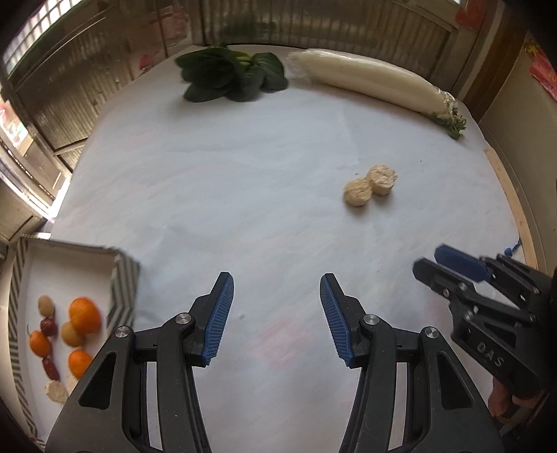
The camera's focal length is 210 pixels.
In terms of distance from the camera, does point [135, 319] exceed point [290, 88]? no
Can you see whether point [374, 301] or point [352, 206] is farther from the camera? point [352, 206]
Which is the closer of the two, point [204, 73] or point [135, 314]? point [135, 314]
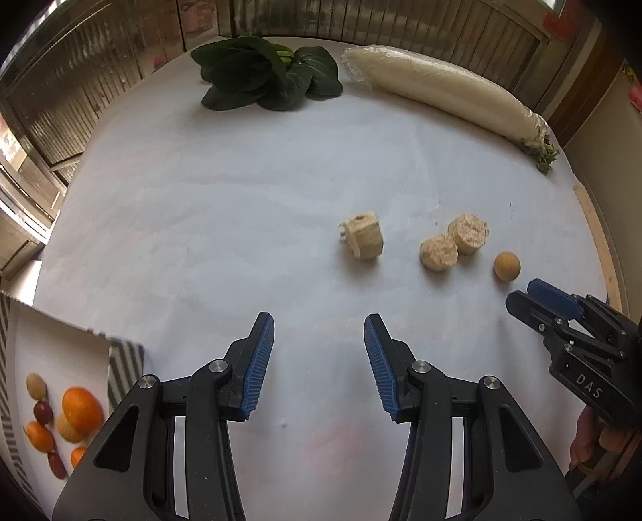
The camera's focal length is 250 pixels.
In terms of distance from the camera, does point [224, 308] exceed point [496, 215]? no
Can you see whether point [476, 275] or point [393, 122] is farther from the camera? point [393, 122]
Which is the closer of the two, point [462, 194] or point [195, 238]? point [195, 238]
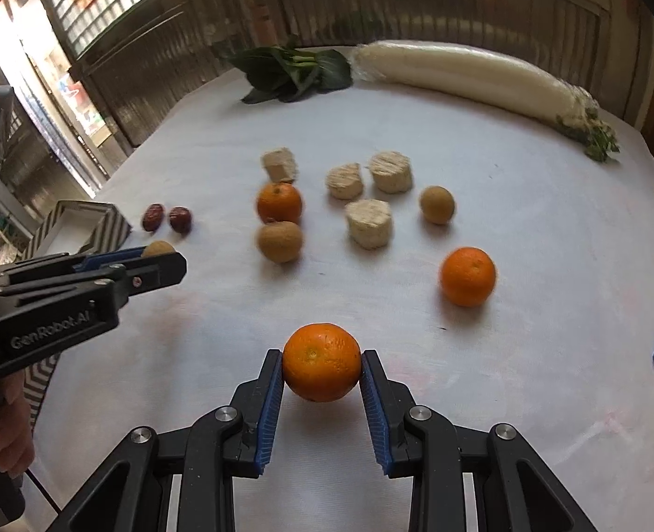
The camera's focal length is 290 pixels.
In terms of distance from the camera, does point [98, 306] exceed point [487, 118]? no
Can you see whether point [405, 251] or point [221, 169] is farther from the camera? point [221, 169]
Which is the closer of the two, point [465, 444] or point [351, 345]? point [465, 444]
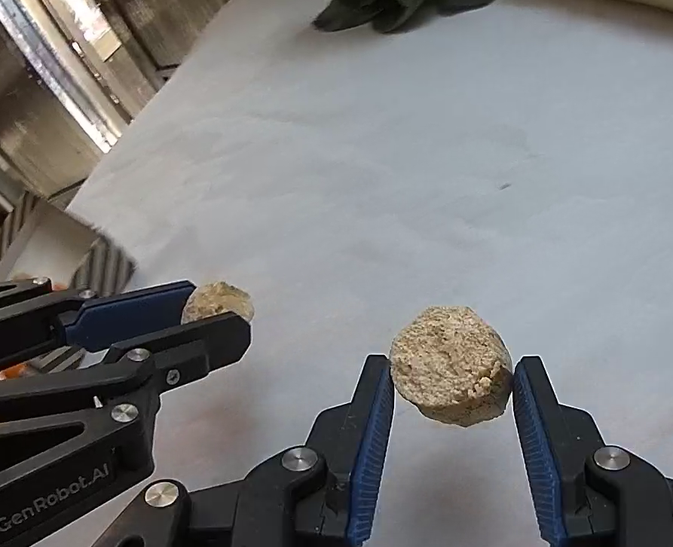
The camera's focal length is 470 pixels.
In terms of distance from the camera, does point [646, 434] exceed point [461, 184]? no
Can you see whether point [110, 485] or point [666, 538] is farther from the camera? point [110, 485]
Which is the closer of the two, point [115, 112] or point [477, 520]? point [477, 520]
